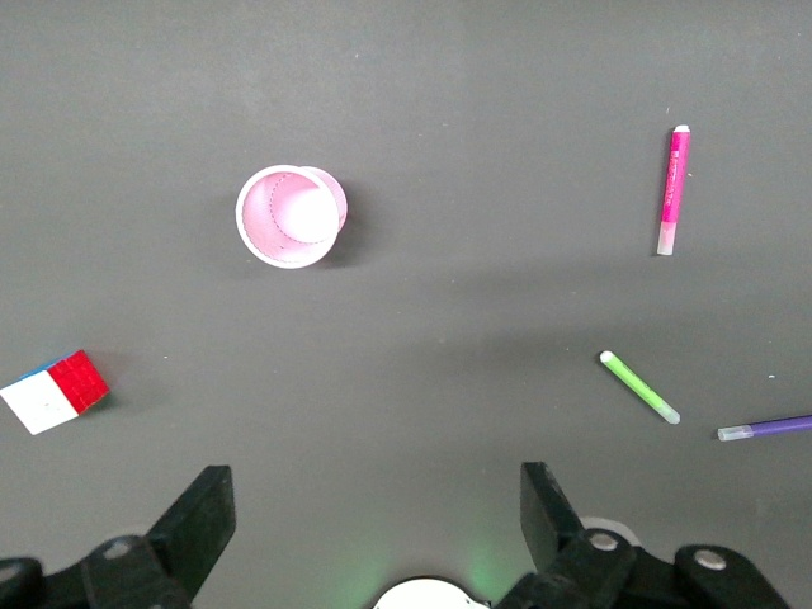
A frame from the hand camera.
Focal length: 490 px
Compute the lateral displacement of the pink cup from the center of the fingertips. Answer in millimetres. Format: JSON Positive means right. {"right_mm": -114}
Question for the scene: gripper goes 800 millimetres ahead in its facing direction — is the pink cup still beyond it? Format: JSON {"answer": false}
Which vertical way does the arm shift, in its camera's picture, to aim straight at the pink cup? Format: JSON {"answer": "up"}
